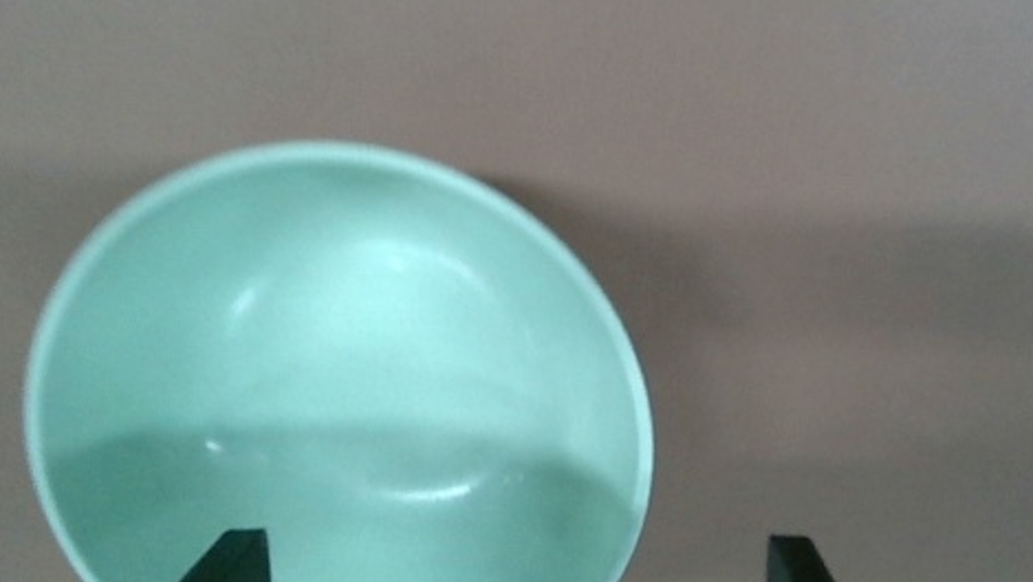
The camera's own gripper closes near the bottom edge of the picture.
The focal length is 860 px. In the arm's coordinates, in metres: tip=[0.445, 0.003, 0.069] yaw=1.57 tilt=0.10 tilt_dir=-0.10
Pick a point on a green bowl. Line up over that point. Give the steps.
Green bowl: pixel (335, 349)
Where the gripper would land: (543, 407)
Gap right in the image ≈ -0.057 m
Gap up in the image ≈ 0.015 m
Image right, in the arm's axes = (cos(yaw), sin(yaw)) = (cos(1.57), sin(1.57)) = (0.001, 1.000)
Image up, in the arm's axes = (-sin(yaw), cos(yaw)) = (-1.000, 0.001)
Move = gap right × image right + gap up × image up = -0.057 × (0.001, 1.000) + 0.015 × (-1.000, 0.001) = (-0.015, -0.057) m
New position = tip + move = (0.445, 0.003) + (-0.015, -0.057) = (0.430, -0.054) m
Distance to move = √((-0.015)² + (-0.057)²) = 0.059 m
Already lined up (within 0.02 m)? 0.059 ≥ 0.02, so no
